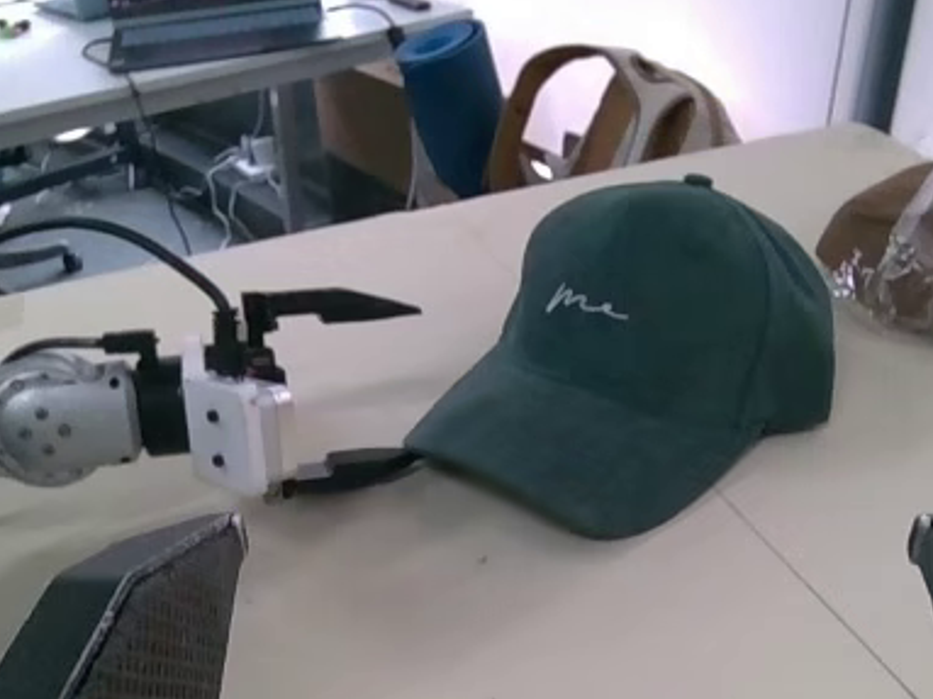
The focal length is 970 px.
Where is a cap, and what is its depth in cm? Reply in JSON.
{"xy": [666, 334], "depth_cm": 48.1}
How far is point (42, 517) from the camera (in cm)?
49.0
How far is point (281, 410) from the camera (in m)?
0.416
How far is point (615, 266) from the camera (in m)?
0.484
